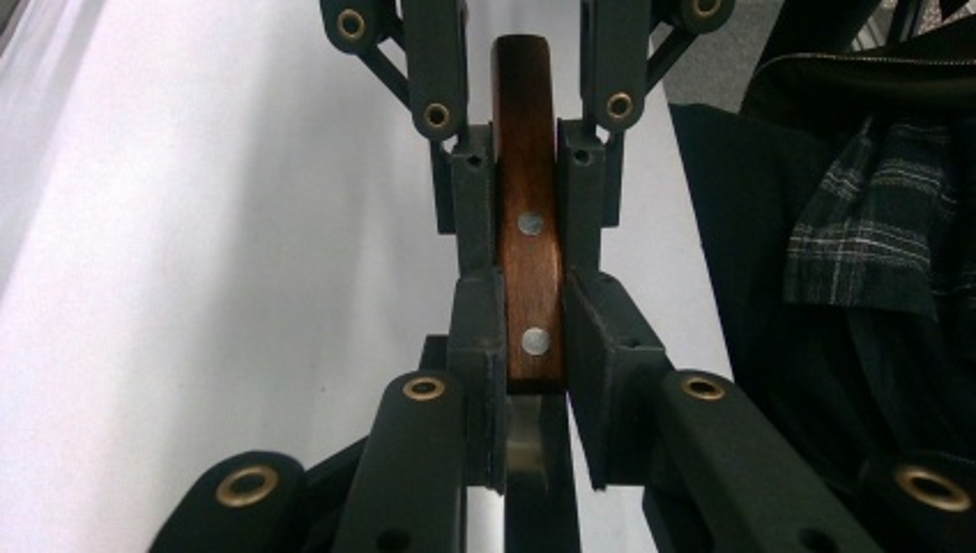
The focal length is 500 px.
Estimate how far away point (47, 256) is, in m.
0.17
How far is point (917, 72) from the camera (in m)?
0.27
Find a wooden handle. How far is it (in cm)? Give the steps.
Position in the image: (530, 259)
Endpoints: (500, 215), (555, 212)
Apparent span = sqrt((555 - 500)**2 + (215 - 212)**2) = 55 px
Actual span ~ 1.0 cm
Depth = focal length * actual span / apparent span = 500 * 1.0 / 55 = 9.1 cm
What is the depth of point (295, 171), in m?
0.18
